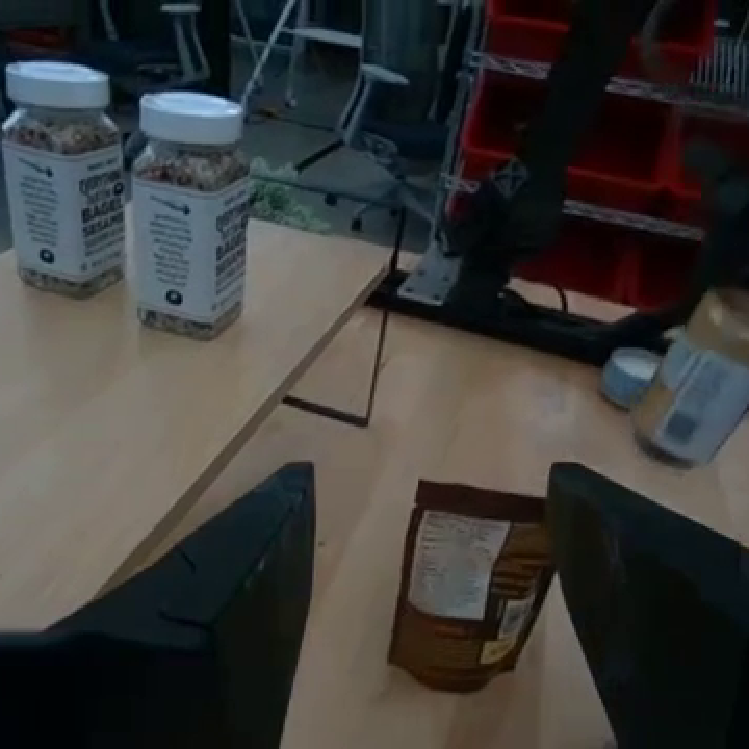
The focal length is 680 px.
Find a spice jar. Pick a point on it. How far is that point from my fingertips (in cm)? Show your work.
Where the fingertips would meet: pixel (435, 498), depth ≈ 11.0 cm
Spice jar: pixel (61, 132), depth ≈ 31.0 cm
Ahead = object depth − fingertip depth = 31.0 − 11.0 = 20.0 cm
Right of the fingertips ≈ -15.4 cm
Down from the fingertips ≈ -13.4 cm
Total distance = √(ahead² + right² + down²) = √(20.0² + (-15.4)² + (-13.4)²) = 28.6 cm
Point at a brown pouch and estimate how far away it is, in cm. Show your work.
Pixel: (477, 571)
Opposite edges: (402, 580), (542, 601)
Size in pixels = √((542 − 402)² + (601 − 580)²) = 142 px
Physical size ≈ 6.8 cm
Distance = focal length × physical size / size in pixels = 680 × 6.8 / 142 = 32.6 cm
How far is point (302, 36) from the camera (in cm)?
428.7
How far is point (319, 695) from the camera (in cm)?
34.3
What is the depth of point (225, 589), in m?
0.066
